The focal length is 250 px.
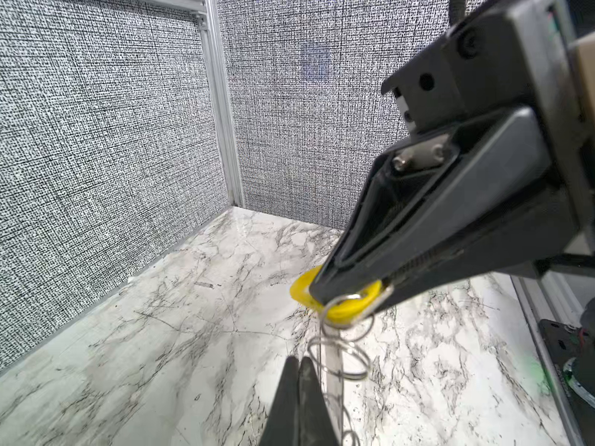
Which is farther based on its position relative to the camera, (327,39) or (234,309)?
(327,39)

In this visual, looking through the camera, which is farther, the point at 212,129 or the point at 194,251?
the point at 212,129

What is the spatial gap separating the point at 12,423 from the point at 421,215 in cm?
51.4

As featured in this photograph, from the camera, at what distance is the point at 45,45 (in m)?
0.375

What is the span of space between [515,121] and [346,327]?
7.4cm

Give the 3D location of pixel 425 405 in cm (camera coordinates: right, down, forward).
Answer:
(16.1, 21.6, 31.0)

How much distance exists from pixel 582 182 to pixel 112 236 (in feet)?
2.089

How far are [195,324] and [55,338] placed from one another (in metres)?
0.225

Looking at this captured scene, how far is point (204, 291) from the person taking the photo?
478 mm

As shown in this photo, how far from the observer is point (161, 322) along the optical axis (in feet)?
1.385

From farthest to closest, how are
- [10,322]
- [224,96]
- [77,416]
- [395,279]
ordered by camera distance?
[224,96], [10,322], [77,416], [395,279]

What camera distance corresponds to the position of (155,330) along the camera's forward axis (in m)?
0.410

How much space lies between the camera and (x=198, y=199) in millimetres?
697

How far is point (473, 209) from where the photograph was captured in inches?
2.95

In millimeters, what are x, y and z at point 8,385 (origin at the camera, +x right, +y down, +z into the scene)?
(-406, 213, 343)

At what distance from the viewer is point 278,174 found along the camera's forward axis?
736 mm

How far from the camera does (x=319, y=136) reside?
635mm
